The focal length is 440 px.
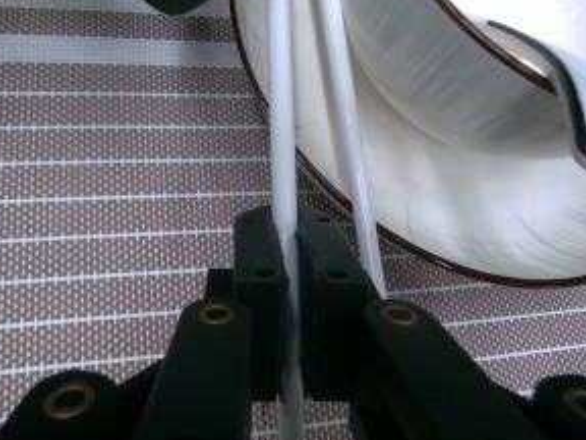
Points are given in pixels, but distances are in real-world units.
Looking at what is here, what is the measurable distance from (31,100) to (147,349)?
3.58 inches

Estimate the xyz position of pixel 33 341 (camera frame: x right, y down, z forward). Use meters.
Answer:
(-0.075, 0.035, 0.119)

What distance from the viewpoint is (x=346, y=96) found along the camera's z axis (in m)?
0.115

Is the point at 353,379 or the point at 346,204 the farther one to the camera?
the point at 346,204

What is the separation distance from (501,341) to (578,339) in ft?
0.110

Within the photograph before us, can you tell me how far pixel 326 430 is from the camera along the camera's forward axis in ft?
0.453

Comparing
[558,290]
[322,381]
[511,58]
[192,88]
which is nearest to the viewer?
[322,381]

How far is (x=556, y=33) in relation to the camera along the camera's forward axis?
6.54 inches

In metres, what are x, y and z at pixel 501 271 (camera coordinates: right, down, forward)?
(0.061, 0.015, 0.138)

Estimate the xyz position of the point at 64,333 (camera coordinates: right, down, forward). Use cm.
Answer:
(-6.7, 3.3, 12.3)

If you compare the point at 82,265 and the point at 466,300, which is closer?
the point at 82,265

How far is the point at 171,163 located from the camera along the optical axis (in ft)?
0.484

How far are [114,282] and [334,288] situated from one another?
85 millimetres

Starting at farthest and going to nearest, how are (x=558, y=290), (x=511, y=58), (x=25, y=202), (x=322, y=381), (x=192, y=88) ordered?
(x=558, y=290)
(x=192, y=88)
(x=25, y=202)
(x=511, y=58)
(x=322, y=381)

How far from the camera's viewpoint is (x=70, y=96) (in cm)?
14.3

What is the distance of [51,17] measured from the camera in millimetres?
149

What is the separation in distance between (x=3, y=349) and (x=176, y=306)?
0.166 feet

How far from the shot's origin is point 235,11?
0.438 feet

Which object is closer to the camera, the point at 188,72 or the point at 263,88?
the point at 263,88

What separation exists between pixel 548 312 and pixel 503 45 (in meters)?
0.114

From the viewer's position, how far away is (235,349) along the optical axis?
62 millimetres

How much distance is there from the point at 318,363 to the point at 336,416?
7.7 centimetres

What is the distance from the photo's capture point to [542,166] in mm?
186
